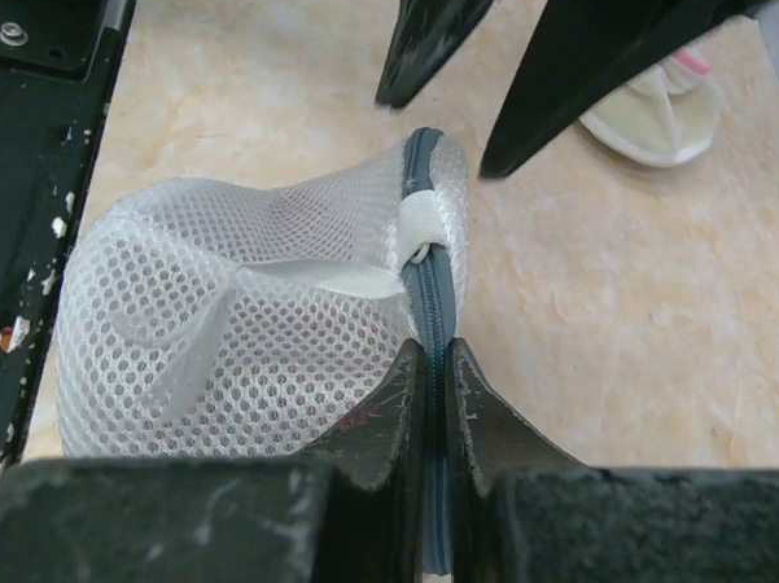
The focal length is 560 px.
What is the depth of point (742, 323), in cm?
49.7
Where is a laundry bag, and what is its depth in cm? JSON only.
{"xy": [249, 294], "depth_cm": 16.5}
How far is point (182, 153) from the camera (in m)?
0.35
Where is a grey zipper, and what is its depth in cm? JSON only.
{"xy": [428, 275], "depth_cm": 13.8}
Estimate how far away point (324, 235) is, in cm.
19.5
